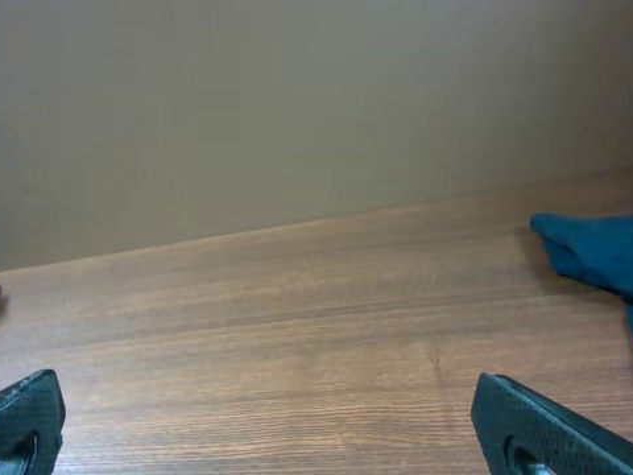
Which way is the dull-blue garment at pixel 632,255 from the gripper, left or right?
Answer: right
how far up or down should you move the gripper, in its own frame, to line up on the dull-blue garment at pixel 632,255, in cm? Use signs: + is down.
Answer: 8.3
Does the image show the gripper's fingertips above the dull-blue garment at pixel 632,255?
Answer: no
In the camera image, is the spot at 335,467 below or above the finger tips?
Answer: below
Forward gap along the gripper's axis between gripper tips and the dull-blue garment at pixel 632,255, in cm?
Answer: 23.3
